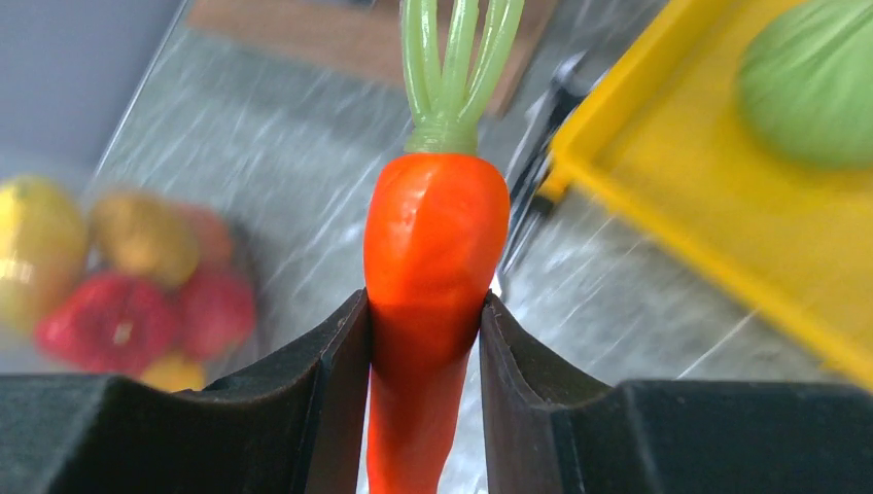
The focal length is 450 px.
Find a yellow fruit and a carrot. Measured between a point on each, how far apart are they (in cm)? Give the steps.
Yellow fruit: at (43, 226), depth ~ 28.6 cm
Carrot: at (438, 218), depth ~ 11.9 cm
Difference across the image ~ 25.8 cm
Depth difference = 28.6 - 11.9 = 16.7 cm
Straight-line distance = sqrt(difference across the image**2 + depth difference**2) = sqrt(25.8**2 + 16.7**2) = 30.7 cm
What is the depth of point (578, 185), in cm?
33.5
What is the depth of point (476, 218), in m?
0.122
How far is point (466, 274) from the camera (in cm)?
12.4
